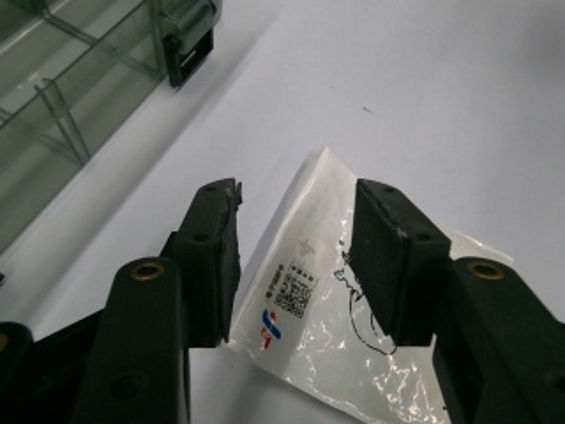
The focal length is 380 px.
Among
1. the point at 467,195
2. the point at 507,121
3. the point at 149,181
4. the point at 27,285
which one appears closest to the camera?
the point at 27,285

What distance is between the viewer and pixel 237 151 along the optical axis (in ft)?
0.500

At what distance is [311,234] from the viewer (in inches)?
5.36

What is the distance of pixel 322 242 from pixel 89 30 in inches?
5.33

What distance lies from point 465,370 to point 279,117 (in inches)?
4.75

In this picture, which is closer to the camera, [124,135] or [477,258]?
[477,258]

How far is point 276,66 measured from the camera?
17.4 centimetres

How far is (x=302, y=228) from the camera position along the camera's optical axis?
0.443 feet

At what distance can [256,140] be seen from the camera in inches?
6.14

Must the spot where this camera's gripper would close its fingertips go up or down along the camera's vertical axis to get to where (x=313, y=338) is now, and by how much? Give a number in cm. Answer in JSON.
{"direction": "down", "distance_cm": 3.8}

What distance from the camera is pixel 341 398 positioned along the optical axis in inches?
4.66

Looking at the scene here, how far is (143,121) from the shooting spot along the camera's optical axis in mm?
151

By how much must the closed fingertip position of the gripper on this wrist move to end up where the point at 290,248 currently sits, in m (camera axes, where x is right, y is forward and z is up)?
(-0.004, 0.019, -0.010)

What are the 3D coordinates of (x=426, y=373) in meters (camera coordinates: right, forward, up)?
(0.045, 0.122, -0.051)

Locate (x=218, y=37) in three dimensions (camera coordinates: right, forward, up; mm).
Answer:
(-30, 175, 80)

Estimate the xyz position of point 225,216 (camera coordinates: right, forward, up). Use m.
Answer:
(-0.013, 0.085, -0.001)

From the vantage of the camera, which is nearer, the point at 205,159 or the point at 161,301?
the point at 161,301

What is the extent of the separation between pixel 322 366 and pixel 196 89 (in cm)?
11.9

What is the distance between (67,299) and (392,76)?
0.166 m

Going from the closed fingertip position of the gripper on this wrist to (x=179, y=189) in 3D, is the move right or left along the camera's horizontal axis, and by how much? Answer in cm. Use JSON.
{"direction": "left", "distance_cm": 4.5}

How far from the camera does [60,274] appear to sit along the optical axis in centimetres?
12.2

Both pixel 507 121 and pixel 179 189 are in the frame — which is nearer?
pixel 179 189

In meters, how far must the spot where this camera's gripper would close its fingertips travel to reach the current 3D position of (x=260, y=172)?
0.045

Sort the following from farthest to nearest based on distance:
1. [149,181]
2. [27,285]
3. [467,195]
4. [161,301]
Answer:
[467,195] > [149,181] > [27,285] > [161,301]

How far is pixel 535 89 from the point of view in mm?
199

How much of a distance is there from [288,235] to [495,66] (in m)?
0.154

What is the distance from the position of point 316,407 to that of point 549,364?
0.081 metres
